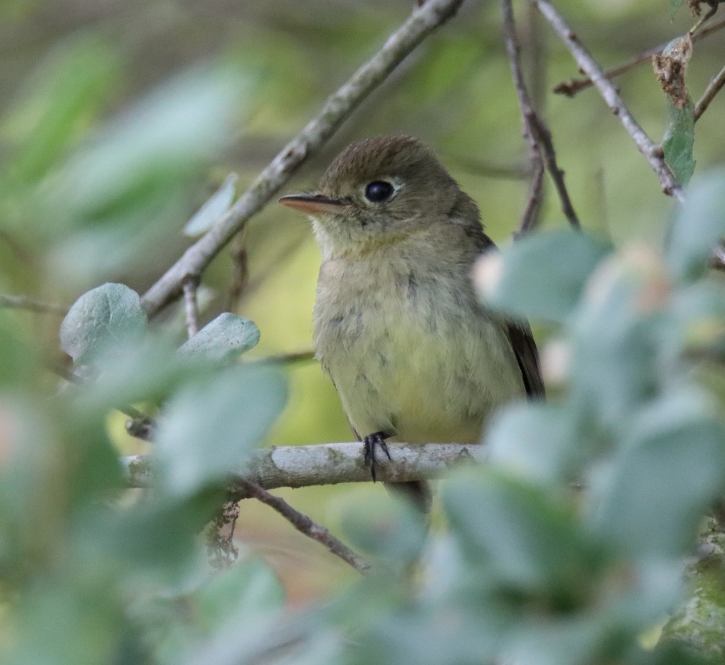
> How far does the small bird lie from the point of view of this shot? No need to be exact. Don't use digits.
twelve inches
